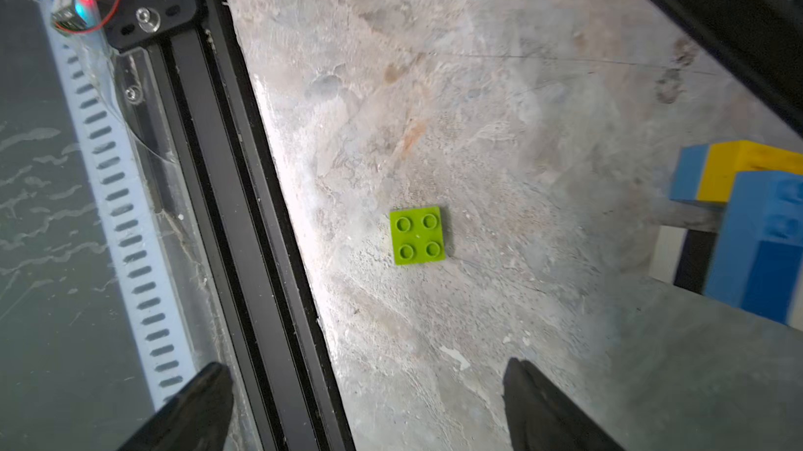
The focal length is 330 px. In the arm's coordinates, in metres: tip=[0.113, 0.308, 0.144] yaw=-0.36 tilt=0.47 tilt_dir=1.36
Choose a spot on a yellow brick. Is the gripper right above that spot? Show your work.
Yellow brick: pixel (738, 155)
Going straight down, the gripper lands at: (378, 267)
Error right in the picture ≈ 0.189 m
Error up in the picture ≈ 0.069 m
Picture right, in the arm's axes = (cos(yaw), sin(yaw)) = (cos(-0.36), sin(-0.36)) = (0.936, -0.352)
Picture up, in the arm's axes = (-sin(yaw), cos(yaw)) = (0.352, 0.936)
Move = error right · picture right + error up · picture up = 0.189 · (0.936, -0.352) + 0.069 · (0.352, 0.936) = (0.201, -0.002) m
New position = tip + move = (0.113, 0.308) + (0.201, -0.002) = (0.314, 0.306) m
Length of the move = √(0.201² + (-0.002)²) = 0.201 m
Lined up (within 0.02 m)? 0.201 ≥ 0.02, so no
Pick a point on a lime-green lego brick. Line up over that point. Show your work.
Lime-green lego brick: pixel (414, 225)
Going straight down, the gripper lands at: (378, 267)
Error right in the picture ≈ 0.023 m
Error up in the picture ≈ 0.030 m
Picture right, in the arm's axes = (cos(yaw), sin(yaw)) = (cos(-0.36), sin(-0.36)) = (0.936, -0.352)
Picture up, in the arm's axes = (-sin(yaw), cos(yaw)) = (0.352, 0.936)
Move = error right · picture right + error up · picture up = 0.023 · (0.936, -0.352) + 0.030 · (0.352, 0.936) = (0.032, 0.020) m
New position = tip + move = (0.113, 0.308) + (0.032, 0.020) = (0.145, 0.328) m
Length of the move = √(0.032² + 0.020²) = 0.038 m
Lined up before the move (within 0.02 m)? 0.038 ≥ 0.02, so no
